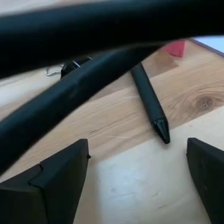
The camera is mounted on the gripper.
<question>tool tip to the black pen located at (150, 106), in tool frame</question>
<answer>0.7 cm to the right, 2.0 cm up and 1.4 cm forward.</answer>
